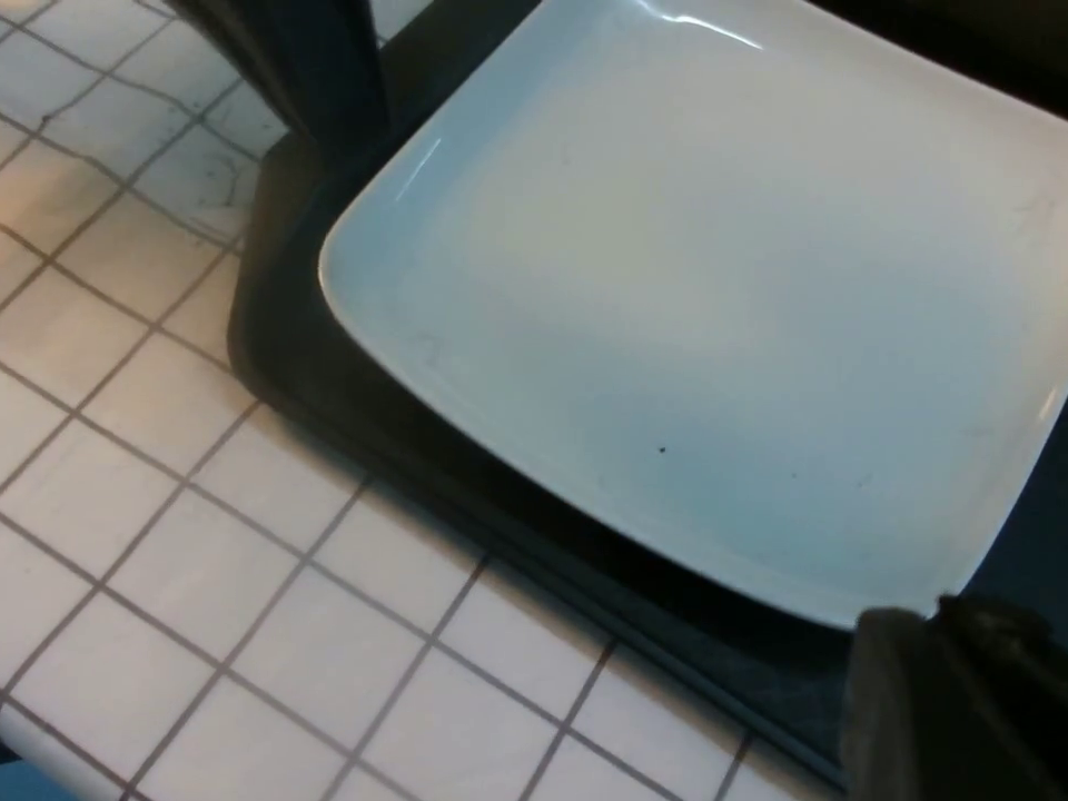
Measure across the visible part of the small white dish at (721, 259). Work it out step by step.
Real size: about 25.0 cm
Edge pixels: (418, 132), (1051, 426)
Size in pixels = sqrt((1051 - 418)^2 + (426 - 132)^2) = 698 px
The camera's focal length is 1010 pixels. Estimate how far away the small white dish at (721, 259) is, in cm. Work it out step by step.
Distance from the camera = focal length * real size / size in pixels = 1010 * 25.0 / 698 = 36.2 cm
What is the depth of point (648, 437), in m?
0.35
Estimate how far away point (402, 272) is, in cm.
36.7
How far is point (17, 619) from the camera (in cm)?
31.5
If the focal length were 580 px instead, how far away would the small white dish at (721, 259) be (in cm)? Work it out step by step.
Distance from the camera = focal length * real size / size in pixels = 580 * 25.0 / 698 = 20.8 cm
